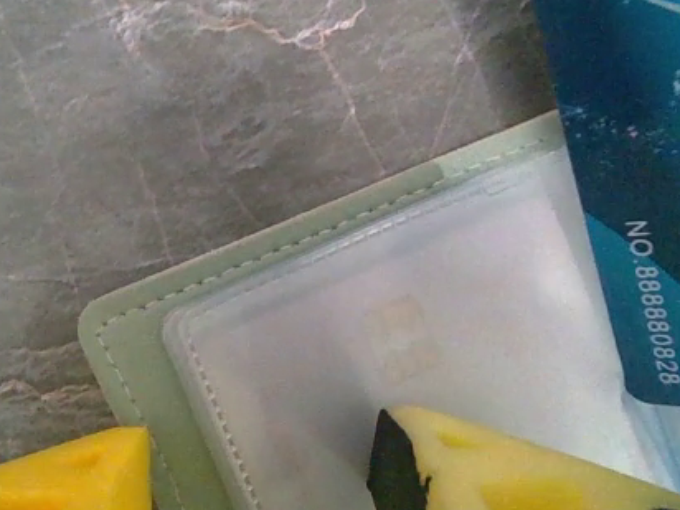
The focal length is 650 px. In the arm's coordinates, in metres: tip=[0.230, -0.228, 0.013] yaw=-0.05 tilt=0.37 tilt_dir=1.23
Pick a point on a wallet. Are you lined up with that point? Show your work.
Wallet: pixel (129, 360)
Going straight down, the gripper lands at: (262, 427)
Error right in the picture: about -0.020 m
Error up in the picture: about 0.011 m
Picture right, in the arm's axes = (cos(yaw), sin(yaw)) = (cos(-0.05), sin(-0.05)) = (0.999, -0.050)
Picture up, in the arm's axes = (-sin(yaw), cos(yaw)) = (0.050, 0.999)
Move = error right * picture right + error up * picture up = -0.020 * (0.999, -0.050) + 0.011 * (0.050, 0.999) = (-0.019, 0.012) m
New position = tip + move = (0.230, -0.228) + (-0.019, 0.012) = (0.211, -0.216) m
Length of the move = sqrt((-0.019)^2 + 0.012^2) = 0.022 m
Lined up (within 0.02 m)? 0.022 >= 0.02, so no
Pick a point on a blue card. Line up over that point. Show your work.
Blue card: pixel (679, 103)
Going straight down, the gripper lands at: (262, 427)
Error right in the picture: about 0.054 m
Error up in the picture: about 0.047 m
Picture right, in the arm's axes = (cos(yaw), sin(yaw)) = (cos(-0.05), sin(-0.05)) = (0.999, -0.050)
Picture up, in the arm's axes = (-sin(yaw), cos(yaw)) = (0.050, 0.999)
Move = error right * picture right + error up * picture up = 0.054 * (0.999, -0.050) + 0.047 * (0.050, 0.999) = (0.056, 0.044) m
New position = tip + move = (0.230, -0.228) + (0.056, 0.044) = (0.286, -0.184) m
Length of the move = sqrt(0.056^2 + 0.044^2) = 0.071 m
Already lined up (within 0.02 m)? 0.071 >= 0.02, so no
